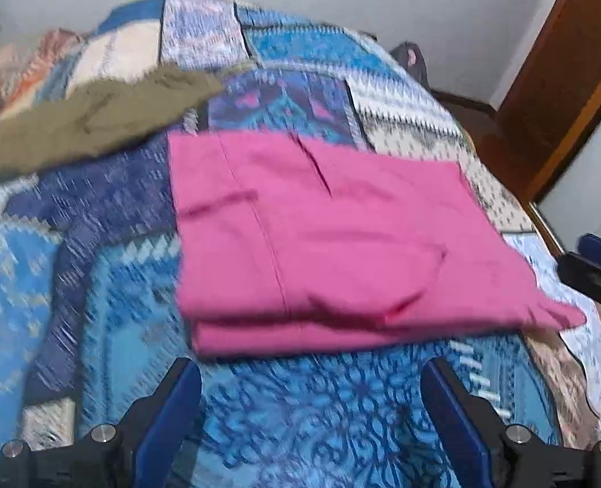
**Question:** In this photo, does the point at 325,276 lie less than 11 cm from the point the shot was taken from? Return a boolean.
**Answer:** false

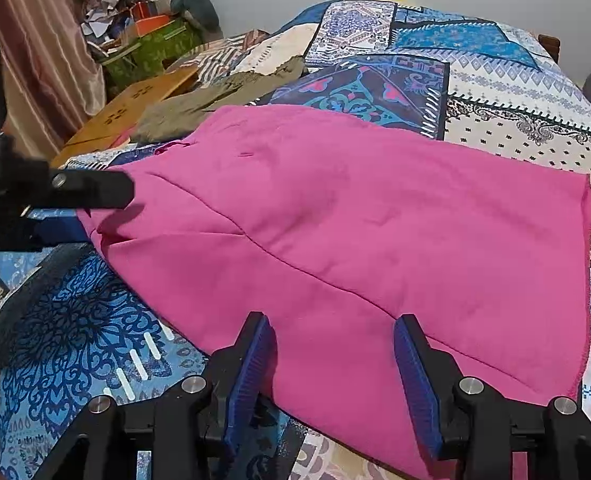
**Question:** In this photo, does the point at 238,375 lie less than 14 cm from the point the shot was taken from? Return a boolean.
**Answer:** true

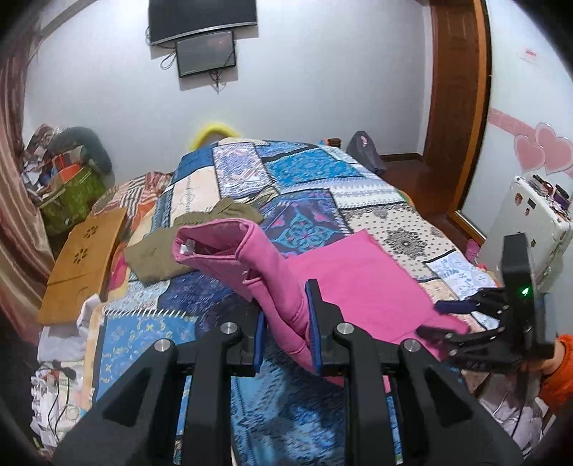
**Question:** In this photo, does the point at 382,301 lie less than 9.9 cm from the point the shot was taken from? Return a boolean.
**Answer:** false

